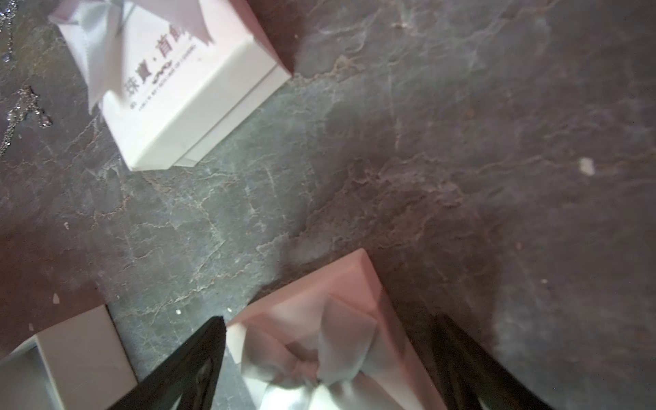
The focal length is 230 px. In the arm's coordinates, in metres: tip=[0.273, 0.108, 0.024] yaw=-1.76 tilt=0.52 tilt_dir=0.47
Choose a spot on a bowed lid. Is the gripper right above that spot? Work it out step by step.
Bowed lid: pixel (301, 311)
Spot straight below the gripper: (325, 331)
Error right in the image ≈ -0.008 m
Error up in the image ≈ 0.010 m
Image right, in the arm's axes = (cos(yaw), sin(yaw)) = (cos(-1.76), sin(-1.76)) = (-0.188, -0.982)
Image up, in the arm's axes = (-sin(yaw), cos(yaw)) = (0.982, -0.188)
Move = error right × image right + error up × image up = -0.008 × (-0.188, -0.982) + 0.010 × (0.982, -0.188) = (0.011, 0.006) m
Target = tip + move = (0.273, 0.108) + (0.011, 0.006) = (0.284, 0.114) m
Length of the move = √(0.011² + 0.006²) = 0.013 m
Lined up (within 0.02 m)? 0.013 < 0.02, so yes
